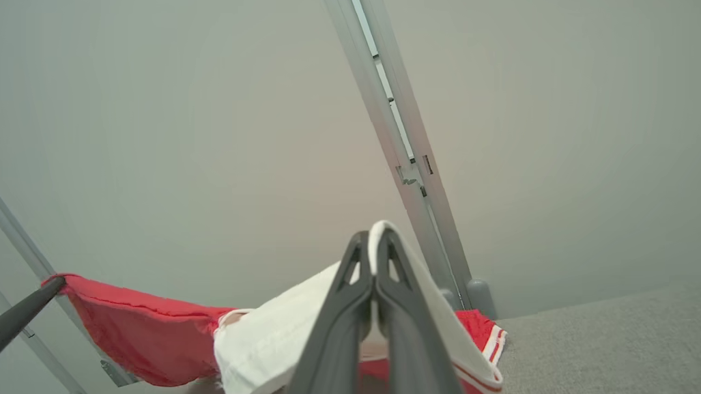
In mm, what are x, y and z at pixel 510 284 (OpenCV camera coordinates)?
(299, 164, 611)

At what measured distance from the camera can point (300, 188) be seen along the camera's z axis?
25.45 inches

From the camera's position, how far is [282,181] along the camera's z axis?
652mm

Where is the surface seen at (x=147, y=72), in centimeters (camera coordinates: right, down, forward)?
(-37.8, -23.2, 64.2)

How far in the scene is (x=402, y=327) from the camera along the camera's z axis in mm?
70

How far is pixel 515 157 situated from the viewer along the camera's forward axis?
21.16 inches

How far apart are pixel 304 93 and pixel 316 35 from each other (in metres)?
0.092

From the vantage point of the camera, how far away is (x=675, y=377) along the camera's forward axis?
21.9cm

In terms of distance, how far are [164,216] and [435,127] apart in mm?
602

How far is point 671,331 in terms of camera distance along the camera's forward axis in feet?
0.842

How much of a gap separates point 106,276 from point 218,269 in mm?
343

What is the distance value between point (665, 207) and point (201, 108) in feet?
2.659

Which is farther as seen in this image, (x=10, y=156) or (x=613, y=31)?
(x=10, y=156)

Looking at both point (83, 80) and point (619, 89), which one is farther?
point (83, 80)

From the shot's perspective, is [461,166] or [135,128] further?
[135,128]

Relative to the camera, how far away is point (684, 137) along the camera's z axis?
0.469 m

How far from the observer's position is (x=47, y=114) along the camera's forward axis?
2.396ft
